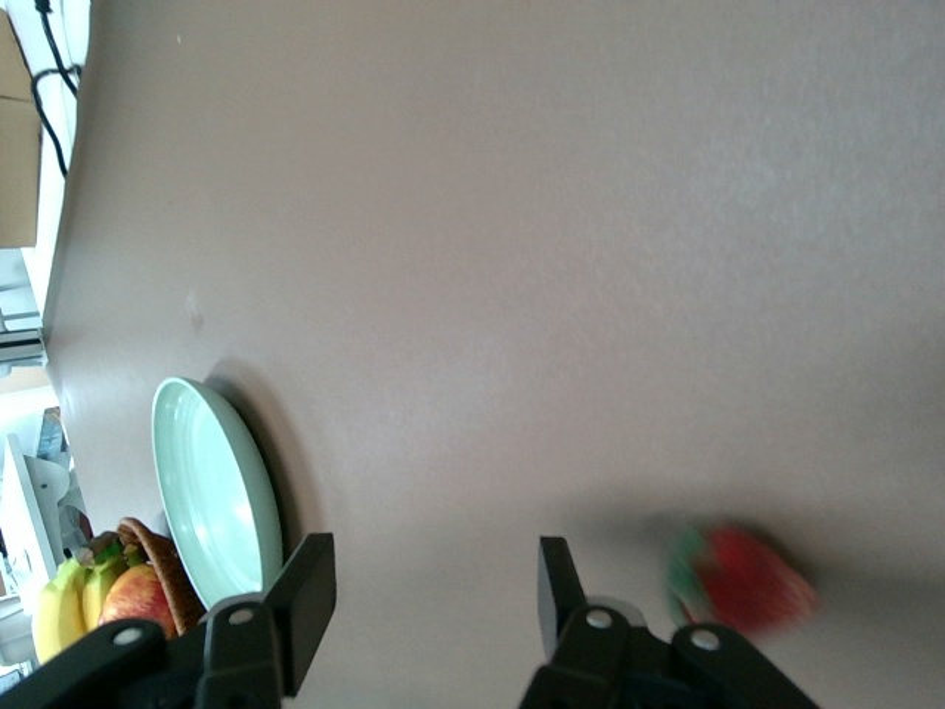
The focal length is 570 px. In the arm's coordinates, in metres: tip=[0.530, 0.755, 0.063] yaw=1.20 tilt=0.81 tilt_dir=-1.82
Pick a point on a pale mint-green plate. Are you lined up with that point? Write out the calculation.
Pale mint-green plate: pixel (214, 483)
Where the gripper would land if lowered vertically: (571, 494)
Offset right in the picture ≈ -0.350 m
Offset up in the picture ≈ -0.103 m
Picture right, in the arm's axes = (cos(yaw), sin(yaw)) = (cos(1.20), sin(1.20)) = (0.362, 0.932)
Picture up, in the arm's axes = (-sin(yaw), cos(yaw)) = (-0.932, 0.362)
Move = offset right × picture right + offset up × picture up = -0.350 × (0.362, 0.932) + (-0.103) × (-0.932, 0.362) = (-0.031, -0.363) m
New position = tip + move = (0.530, 0.755) + (-0.031, -0.363) = (0.499, 0.392) m
Distance to move = √((-0.031)² + (-0.363)²) = 0.364 m
Lined up (within 0.02 m)? 0.364 ≥ 0.02, so no
